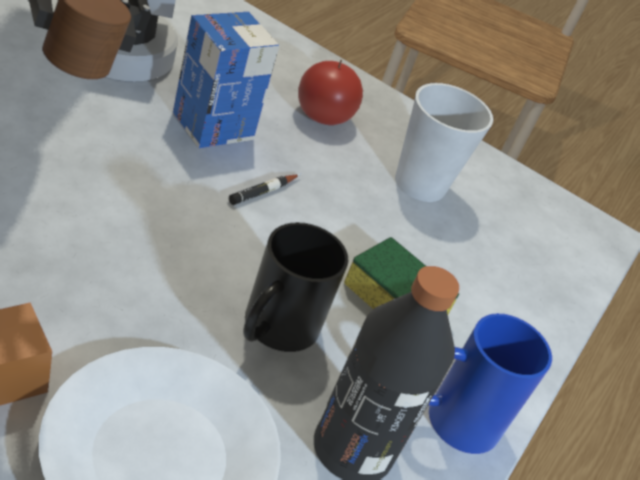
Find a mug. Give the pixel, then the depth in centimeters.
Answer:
[293,293], 72.9 centimeters

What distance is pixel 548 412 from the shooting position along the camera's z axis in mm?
2036

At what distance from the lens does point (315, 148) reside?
3.324ft

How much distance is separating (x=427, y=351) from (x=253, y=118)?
1.455 feet

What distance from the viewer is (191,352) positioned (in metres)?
0.72

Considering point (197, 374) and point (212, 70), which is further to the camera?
point (212, 70)

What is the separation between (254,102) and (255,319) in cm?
31.9

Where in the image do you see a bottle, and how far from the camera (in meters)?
[388, 379], 0.615 meters

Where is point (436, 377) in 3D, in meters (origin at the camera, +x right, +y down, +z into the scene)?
(0.082, 0.096, 0.617)

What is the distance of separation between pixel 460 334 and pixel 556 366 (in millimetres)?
99

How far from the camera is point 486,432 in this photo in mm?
730

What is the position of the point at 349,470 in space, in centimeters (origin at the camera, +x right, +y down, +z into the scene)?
(2.3, 18.0, 68.7)

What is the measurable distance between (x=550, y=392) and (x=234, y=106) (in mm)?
434

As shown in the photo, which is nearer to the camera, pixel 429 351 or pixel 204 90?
pixel 429 351

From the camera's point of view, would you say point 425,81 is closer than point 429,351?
No

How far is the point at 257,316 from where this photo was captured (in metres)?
0.71

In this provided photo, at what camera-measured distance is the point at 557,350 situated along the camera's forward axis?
0.87m

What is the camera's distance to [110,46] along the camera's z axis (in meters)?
0.54

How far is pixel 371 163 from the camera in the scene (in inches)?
40.21
